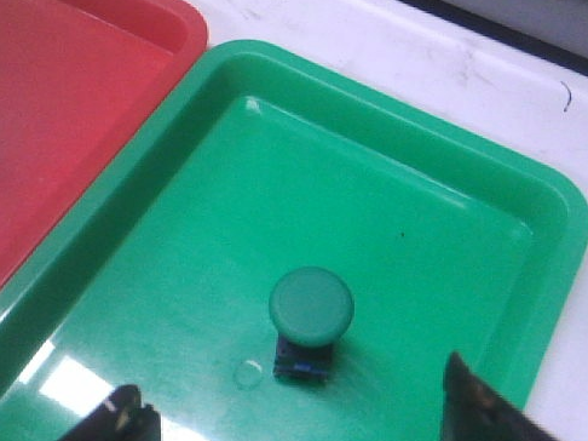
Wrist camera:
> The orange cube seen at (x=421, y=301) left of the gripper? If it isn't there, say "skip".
skip
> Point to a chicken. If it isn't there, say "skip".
skip
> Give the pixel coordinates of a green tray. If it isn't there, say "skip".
(x=410, y=202)
